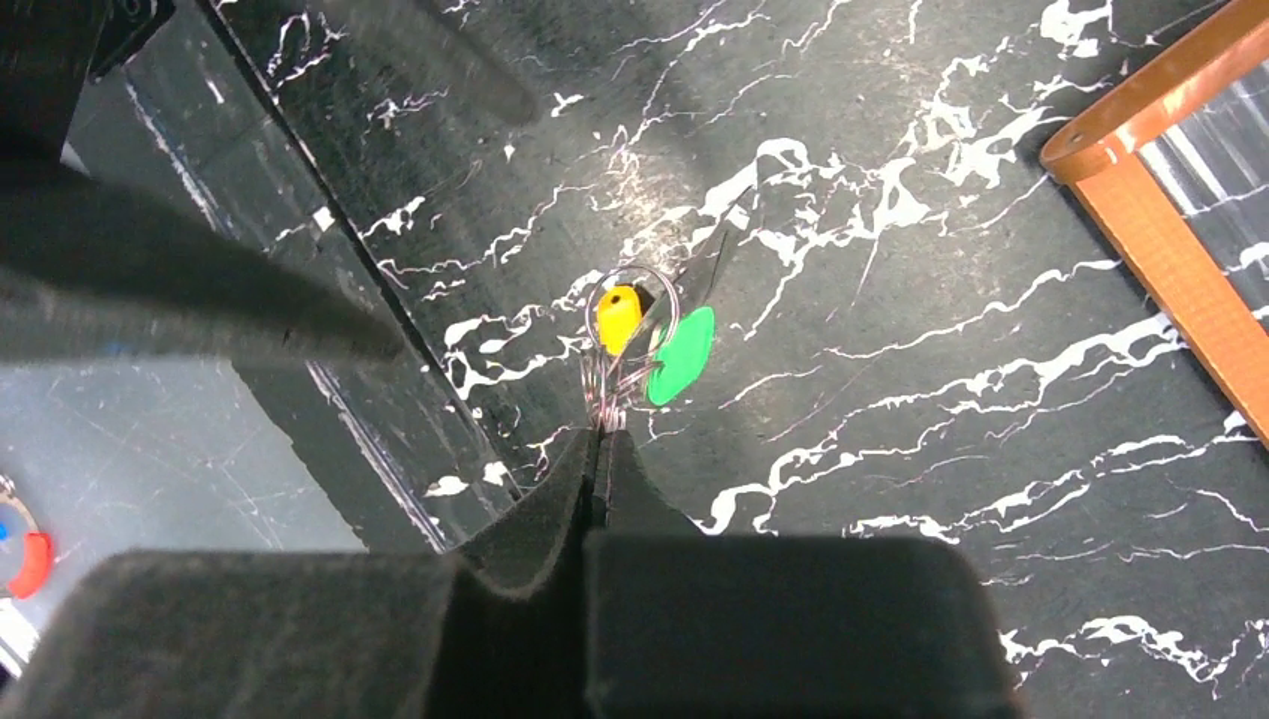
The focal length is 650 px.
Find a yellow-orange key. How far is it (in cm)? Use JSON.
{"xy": [627, 300], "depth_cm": 30.8}
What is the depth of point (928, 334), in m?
0.288
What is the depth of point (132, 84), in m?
0.331
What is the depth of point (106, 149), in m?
0.347
